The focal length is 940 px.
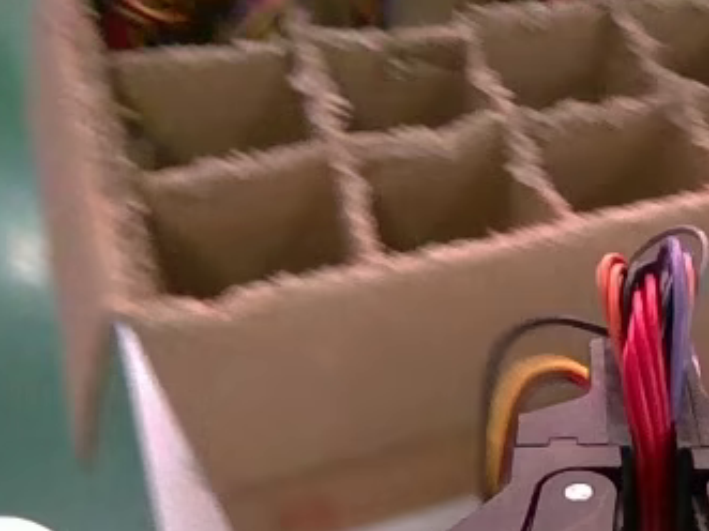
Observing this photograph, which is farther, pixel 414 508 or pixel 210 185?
pixel 414 508

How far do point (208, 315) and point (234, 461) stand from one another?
0.106 metres

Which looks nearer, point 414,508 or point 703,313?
point 703,313

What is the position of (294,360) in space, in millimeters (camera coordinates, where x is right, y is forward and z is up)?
(-24, 424, -42)

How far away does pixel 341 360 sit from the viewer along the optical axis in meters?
0.432

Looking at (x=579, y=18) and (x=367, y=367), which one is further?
(x=579, y=18)

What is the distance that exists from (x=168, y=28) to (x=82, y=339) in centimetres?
19.2

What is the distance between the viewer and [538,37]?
540 mm

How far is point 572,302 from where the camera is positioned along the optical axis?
44.6cm

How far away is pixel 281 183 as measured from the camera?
0.473 metres

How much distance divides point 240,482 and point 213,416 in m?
0.061

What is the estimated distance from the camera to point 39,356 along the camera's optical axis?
1604 millimetres

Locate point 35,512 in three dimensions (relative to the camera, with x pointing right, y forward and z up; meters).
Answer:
(-0.443, 1.439, -0.357)

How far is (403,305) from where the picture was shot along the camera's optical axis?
1.355ft

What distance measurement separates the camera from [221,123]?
53.9 cm

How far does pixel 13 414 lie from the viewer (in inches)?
60.82

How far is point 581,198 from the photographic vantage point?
1.700 ft

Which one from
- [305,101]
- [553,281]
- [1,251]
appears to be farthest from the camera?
[1,251]

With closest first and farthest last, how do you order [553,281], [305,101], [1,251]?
[553,281], [305,101], [1,251]

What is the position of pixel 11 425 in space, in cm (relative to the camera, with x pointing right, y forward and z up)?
(-49.8, 153.2, -24.5)

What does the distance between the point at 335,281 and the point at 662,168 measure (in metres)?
0.217

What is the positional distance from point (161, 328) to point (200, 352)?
0.83 inches

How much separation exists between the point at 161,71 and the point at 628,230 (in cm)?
25.1
